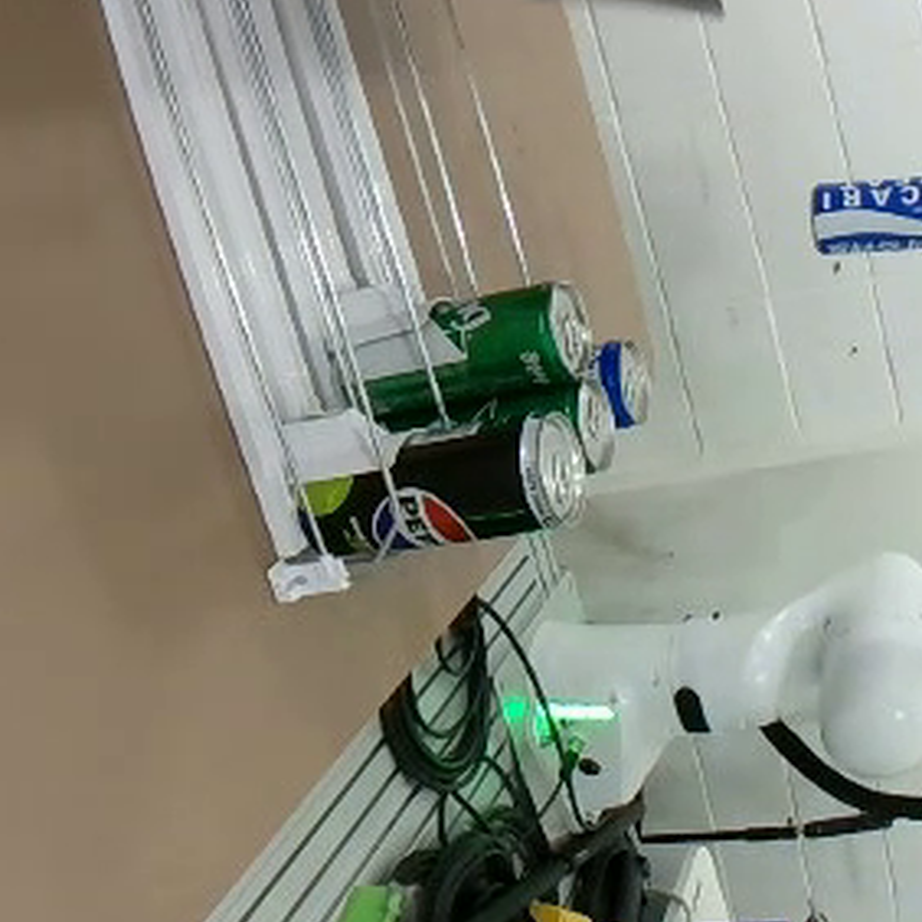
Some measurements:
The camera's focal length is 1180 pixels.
Planning a pinch grasp: is the can at pixel (508, 478) narrower than the 100 millimetres finger gap? (yes/no)
yes
From where the camera stands, is the can at pixel (508, 478) or the rack closer?
the can
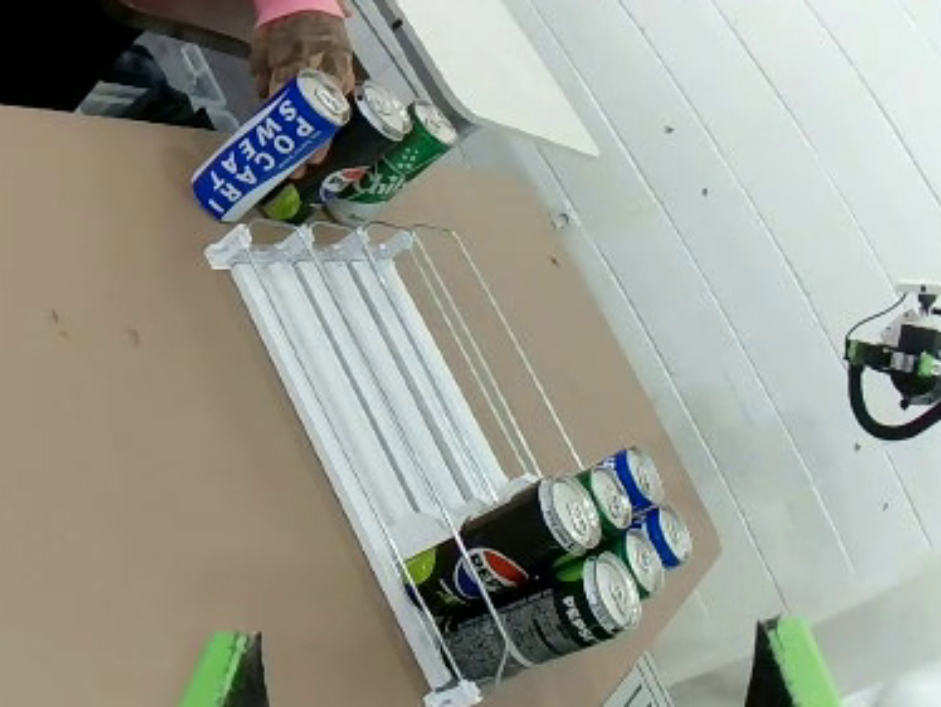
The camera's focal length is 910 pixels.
Planning a pinch grasp: is the black can at pixel (544, 524) narrower than the 100 millimetres finger gap? (yes/no)
yes
From where the camera stands, is the black can at pixel (544, 524) or the rack closer?
the black can
